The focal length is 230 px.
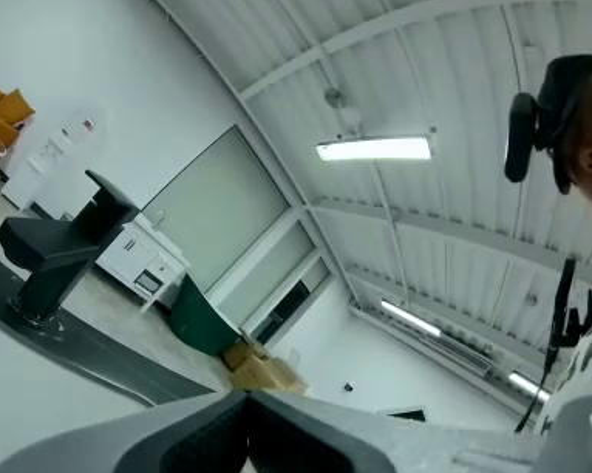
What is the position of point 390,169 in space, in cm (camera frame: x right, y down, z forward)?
(102.6, -73.7, 255.6)

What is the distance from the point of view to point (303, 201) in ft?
13.676

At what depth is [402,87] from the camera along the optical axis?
1793mm

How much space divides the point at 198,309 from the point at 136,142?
217.4cm

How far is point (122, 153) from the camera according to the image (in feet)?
7.394

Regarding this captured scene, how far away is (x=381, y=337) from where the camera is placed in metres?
4.931

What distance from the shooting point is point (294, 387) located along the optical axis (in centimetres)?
269.1

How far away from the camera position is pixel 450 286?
10.234 feet

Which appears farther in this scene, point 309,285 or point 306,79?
point 309,285

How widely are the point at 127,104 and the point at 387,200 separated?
3143 millimetres

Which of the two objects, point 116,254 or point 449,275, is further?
point 449,275

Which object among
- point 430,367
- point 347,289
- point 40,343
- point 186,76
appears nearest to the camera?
point 40,343

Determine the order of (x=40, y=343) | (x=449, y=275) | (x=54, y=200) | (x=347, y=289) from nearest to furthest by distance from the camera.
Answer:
(x=40, y=343) < (x=54, y=200) < (x=449, y=275) < (x=347, y=289)

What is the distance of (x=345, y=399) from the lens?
14.028ft

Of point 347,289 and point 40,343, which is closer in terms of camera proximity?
point 40,343

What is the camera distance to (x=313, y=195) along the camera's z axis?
389.5 centimetres

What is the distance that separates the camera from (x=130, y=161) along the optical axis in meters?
2.332

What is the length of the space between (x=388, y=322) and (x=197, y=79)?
573.6cm

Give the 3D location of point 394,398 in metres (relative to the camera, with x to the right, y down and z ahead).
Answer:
(2.113, 3.081, 3.944)

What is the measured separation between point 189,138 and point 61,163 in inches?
61.33

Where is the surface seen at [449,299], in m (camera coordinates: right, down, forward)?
(2.365, 0.863, 3.311)

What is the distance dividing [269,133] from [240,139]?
0.428 m

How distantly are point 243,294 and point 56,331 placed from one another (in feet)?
12.550
